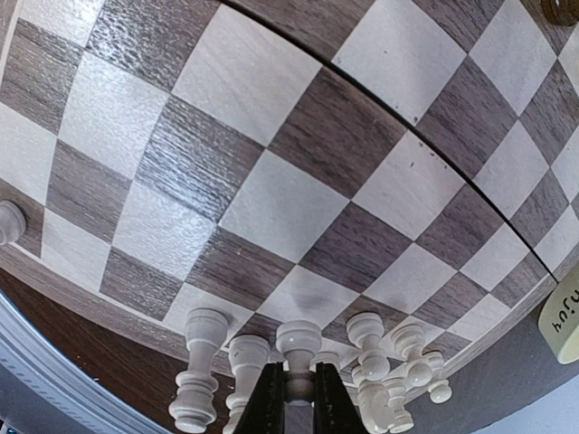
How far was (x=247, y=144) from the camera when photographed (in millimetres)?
83

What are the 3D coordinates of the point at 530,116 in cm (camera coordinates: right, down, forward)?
(8.2, -3.4, 8.1)

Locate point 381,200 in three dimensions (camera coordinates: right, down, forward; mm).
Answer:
(28, -4, 95)

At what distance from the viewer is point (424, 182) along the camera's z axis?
92 millimetres

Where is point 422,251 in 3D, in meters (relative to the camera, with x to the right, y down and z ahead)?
(0.047, 0.014, 0.107)

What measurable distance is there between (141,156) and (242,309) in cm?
6.9

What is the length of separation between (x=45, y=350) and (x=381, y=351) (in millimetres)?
250

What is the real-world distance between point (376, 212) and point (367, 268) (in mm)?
24

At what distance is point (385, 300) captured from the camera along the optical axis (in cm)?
11.9

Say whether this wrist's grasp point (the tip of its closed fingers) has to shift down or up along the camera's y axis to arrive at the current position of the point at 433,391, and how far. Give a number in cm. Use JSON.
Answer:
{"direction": "down", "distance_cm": 3.7}

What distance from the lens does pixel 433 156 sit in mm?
88

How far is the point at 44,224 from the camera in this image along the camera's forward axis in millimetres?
91

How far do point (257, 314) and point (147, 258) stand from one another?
0.05 metres

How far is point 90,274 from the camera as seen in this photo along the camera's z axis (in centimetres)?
10.4

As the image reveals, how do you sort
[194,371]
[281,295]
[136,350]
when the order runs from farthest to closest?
[136,350] → [281,295] → [194,371]

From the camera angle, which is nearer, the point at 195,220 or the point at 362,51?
the point at 362,51

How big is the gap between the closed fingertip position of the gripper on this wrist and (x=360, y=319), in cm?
3.9

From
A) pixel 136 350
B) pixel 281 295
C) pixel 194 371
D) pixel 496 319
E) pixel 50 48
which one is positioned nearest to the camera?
pixel 50 48

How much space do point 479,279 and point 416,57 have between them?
99 millimetres

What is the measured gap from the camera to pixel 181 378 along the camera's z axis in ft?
0.30

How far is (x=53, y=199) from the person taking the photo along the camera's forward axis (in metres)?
0.09

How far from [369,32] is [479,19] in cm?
3.6

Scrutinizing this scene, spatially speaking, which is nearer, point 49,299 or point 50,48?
point 50,48

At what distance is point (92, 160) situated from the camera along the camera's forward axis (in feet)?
0.27

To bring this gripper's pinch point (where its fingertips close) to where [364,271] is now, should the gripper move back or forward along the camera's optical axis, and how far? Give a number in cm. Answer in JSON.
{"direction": "forward", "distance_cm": 1.8}

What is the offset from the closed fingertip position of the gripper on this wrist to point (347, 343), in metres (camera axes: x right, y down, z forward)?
(0.023, 0.005, 0.041)

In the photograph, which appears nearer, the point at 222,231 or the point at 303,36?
the point at 303,36
